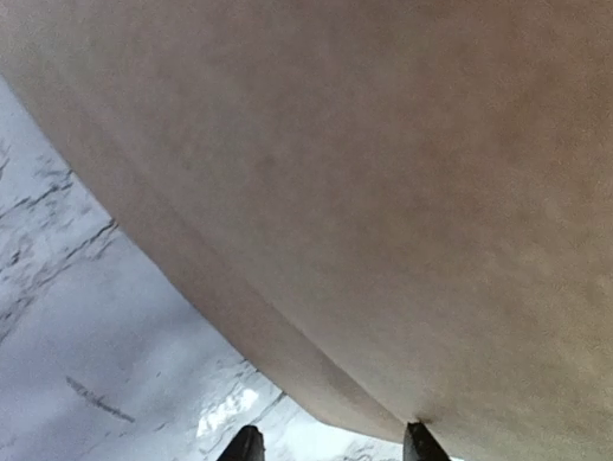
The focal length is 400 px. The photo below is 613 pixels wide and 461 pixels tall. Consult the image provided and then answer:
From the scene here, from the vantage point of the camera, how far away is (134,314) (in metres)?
0.13

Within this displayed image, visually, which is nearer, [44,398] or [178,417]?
[44,398]

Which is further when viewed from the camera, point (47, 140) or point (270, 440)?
point (270, 440)

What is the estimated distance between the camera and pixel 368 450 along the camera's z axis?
17.6cm

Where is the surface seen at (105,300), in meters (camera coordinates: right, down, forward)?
(-0.072, 0.025, 0.130)

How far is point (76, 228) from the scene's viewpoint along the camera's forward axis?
12.8 centimetres

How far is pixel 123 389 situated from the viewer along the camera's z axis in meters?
0.13

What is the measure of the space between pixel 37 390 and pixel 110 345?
0.107ft

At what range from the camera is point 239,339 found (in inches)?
5.50

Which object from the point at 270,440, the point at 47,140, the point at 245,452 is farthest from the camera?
the point at 270,440

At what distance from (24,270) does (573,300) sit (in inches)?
5.94

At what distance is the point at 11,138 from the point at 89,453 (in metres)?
0.12

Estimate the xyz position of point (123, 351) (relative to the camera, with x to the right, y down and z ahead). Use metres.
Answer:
(-0.066, 0.043, 0.130)

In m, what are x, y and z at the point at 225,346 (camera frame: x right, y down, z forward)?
(-0.032, 0.045, 0.151)

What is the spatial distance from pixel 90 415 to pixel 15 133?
10.5 cm

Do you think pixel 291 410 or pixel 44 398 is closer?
pixel 44 398

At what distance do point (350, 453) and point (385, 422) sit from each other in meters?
0.07

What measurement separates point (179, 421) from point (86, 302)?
0.181 feet

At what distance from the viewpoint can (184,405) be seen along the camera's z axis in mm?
137

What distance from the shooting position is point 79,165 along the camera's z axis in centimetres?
12.0

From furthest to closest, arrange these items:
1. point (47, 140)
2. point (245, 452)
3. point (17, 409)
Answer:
1. point (47, 140)
2. point (17, 409)
3. point (245, 452)

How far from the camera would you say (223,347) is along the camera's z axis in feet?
0.49

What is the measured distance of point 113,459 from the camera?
0.386ft
